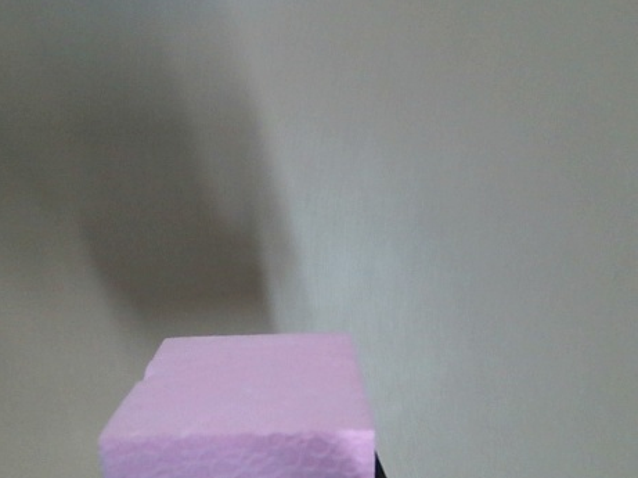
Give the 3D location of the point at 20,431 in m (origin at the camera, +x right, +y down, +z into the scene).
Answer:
(-0.148, 0.095, 0.252)

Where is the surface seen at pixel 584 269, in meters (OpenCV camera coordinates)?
(0.138, 0.016, 0.286)

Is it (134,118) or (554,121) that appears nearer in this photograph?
(134,118)

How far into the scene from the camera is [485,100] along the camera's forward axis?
10.51 inches

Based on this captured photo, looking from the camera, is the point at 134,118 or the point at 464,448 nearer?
the point at 134,118

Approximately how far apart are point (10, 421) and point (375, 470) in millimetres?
208

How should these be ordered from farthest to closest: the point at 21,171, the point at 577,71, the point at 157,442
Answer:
the point at 577,71
the point at 21,171
the point at 157,442

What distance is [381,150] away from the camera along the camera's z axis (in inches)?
10.33

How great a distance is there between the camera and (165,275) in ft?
0.833

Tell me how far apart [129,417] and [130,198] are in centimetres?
15.0

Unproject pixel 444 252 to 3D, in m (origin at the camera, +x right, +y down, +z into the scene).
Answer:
(0.063, 0.007, 0.274)

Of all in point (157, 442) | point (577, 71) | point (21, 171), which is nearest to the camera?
point (157, 442)

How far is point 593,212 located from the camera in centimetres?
28.3

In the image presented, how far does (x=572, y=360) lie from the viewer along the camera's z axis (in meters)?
0.292

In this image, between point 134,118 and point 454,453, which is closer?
point 134,118

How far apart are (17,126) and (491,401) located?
27.2 centimetres

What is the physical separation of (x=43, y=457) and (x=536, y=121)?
0.297 meters

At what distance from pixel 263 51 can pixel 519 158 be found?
0.136m

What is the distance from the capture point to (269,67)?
250mm

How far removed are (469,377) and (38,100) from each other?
9.91 inches

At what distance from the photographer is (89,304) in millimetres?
250

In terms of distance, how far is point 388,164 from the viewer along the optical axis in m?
0.264

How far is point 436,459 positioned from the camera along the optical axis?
28.8cm
